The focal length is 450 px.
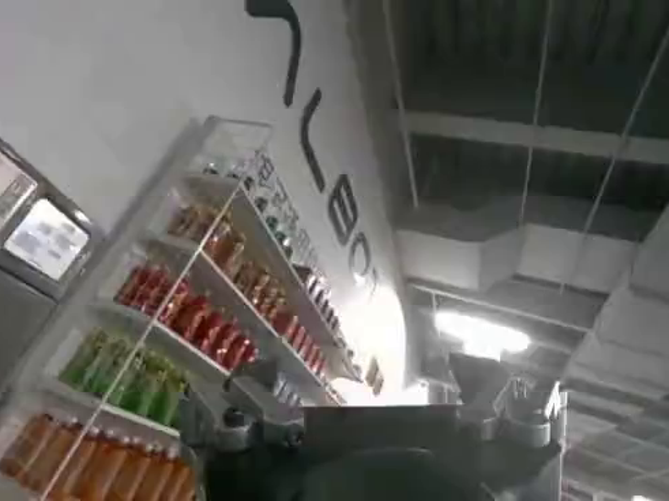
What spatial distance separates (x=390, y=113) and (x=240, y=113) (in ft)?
7.418

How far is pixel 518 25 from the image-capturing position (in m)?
3.643

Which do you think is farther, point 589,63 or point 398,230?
point 398,230

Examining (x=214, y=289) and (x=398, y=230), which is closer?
(x=214, y=289)

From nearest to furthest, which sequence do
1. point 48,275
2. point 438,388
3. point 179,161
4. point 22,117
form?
1. point 48,275
2. point 22,117
3. point 179,161
4. point 438,388

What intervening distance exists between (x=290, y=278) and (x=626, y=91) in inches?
126.56

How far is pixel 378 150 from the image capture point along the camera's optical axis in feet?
13.788

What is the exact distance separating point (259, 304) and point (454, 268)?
3426 mm

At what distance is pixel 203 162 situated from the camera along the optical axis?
2027mm

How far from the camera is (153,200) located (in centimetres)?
188.8

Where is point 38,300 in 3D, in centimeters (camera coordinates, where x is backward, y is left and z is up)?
(-66.7, 43.4, -7.3)

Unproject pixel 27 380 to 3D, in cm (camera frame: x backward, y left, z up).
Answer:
(-154.0, 104.2, -44.2)

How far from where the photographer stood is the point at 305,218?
322.0 cm

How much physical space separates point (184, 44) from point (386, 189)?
299.1 centimetres

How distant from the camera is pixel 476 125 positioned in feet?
13.127

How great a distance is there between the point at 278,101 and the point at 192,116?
0.702 meters

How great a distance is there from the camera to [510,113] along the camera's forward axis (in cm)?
384.9

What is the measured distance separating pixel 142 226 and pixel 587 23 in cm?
356.9

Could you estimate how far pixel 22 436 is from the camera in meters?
1.446

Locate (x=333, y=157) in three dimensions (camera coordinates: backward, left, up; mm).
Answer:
(-3415, 9, 699)

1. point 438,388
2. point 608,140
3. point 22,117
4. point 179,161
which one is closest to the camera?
point 22,117

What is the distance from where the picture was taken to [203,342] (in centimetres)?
198.4
